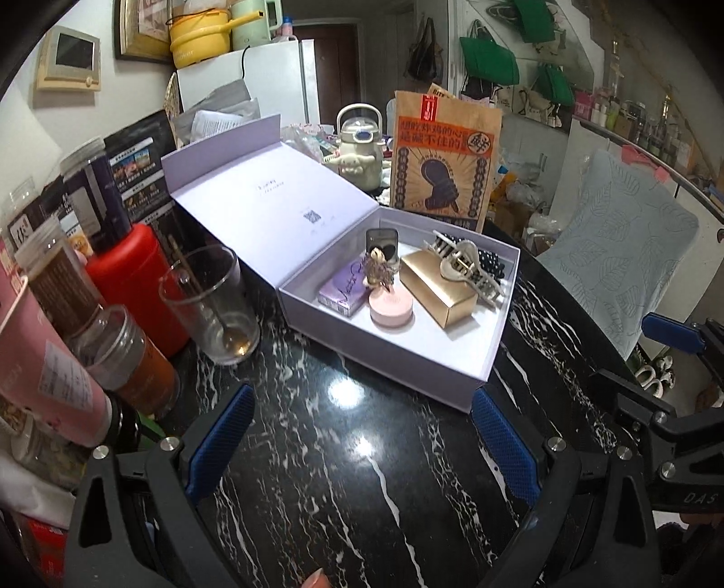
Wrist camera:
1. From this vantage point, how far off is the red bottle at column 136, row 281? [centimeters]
Roughly 21.4 centimeters from the viewpoint.
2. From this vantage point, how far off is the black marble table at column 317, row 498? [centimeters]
Roughly 19.0 centimeters from the viewpoint.
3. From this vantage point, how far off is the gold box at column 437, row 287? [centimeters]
Roughly 30.0 centimeters from the viewpoint.
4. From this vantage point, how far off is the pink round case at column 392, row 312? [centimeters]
Roughly 30.0 centimeters from the viewpoint.
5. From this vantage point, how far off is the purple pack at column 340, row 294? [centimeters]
Roughly 32.9 centimeters from the viewpoint.
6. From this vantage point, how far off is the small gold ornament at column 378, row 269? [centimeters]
Roughly 32.1 centimeters from the viewpoint.
